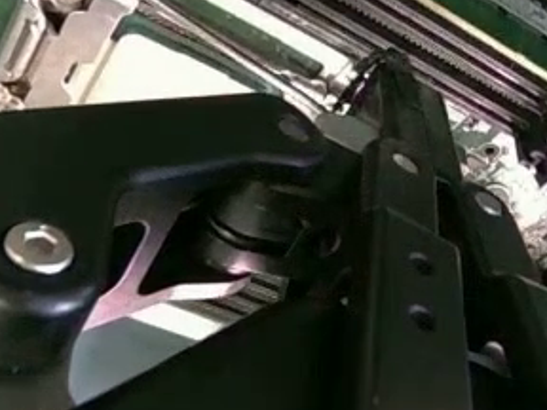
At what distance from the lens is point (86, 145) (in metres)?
0.09

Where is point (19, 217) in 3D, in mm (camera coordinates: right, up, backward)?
(-26, -1, -80)

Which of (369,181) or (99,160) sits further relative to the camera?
(369,181)

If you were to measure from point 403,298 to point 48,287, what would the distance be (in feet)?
0.13

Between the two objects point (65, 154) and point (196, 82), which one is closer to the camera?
point (65, 154)

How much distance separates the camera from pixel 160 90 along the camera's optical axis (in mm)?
185

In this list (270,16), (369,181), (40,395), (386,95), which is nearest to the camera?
(40,395)

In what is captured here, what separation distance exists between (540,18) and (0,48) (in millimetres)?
126

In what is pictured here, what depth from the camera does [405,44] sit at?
17.4 centimetres

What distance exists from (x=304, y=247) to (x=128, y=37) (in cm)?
8.3

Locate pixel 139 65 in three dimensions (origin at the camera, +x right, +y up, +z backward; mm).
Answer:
(-31, 33, -179)

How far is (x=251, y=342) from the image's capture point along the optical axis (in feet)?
0.27

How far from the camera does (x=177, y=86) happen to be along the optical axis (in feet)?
0.60

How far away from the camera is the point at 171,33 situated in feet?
0.57

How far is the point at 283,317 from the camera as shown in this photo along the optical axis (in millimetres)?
87

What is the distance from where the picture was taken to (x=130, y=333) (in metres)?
0.27

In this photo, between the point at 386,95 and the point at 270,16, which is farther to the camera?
the point at 270,16

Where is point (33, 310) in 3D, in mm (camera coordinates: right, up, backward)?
(-22, -10, -73)

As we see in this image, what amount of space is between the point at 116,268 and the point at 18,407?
0.03 m

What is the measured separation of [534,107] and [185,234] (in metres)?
0.11

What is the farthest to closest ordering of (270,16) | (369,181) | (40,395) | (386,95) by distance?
(270,16) → (386,95) → (369,181) → (40,395)

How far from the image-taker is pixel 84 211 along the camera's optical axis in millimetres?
85
